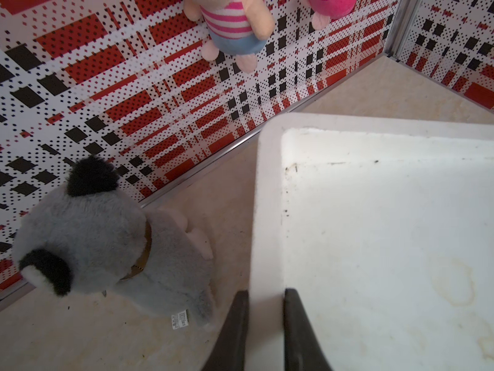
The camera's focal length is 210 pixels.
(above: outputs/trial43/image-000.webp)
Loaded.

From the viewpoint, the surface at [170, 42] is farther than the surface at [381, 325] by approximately 21.9cm.
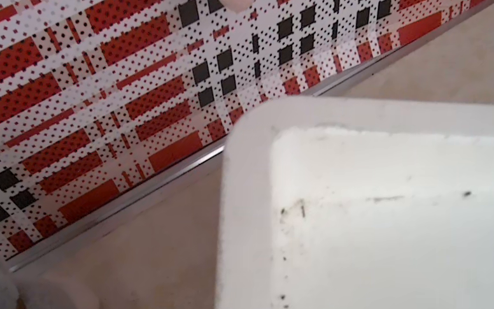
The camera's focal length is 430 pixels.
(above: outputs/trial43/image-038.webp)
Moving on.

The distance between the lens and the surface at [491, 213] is 15.4cm.
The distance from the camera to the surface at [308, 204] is 15.2cm.
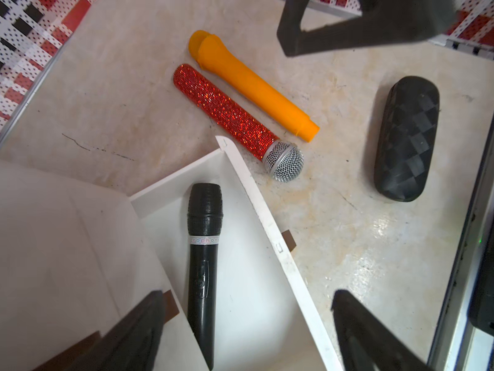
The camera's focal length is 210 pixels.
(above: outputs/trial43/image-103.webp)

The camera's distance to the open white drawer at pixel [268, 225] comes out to 21.3cm.
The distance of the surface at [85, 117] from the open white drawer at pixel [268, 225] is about 36.2cm.
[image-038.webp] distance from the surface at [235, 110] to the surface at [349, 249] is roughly 42.2cm
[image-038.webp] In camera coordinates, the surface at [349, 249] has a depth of 14.3cm.
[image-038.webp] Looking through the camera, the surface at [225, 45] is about 49.4cm away.
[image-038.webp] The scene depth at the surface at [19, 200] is 45.5cm.
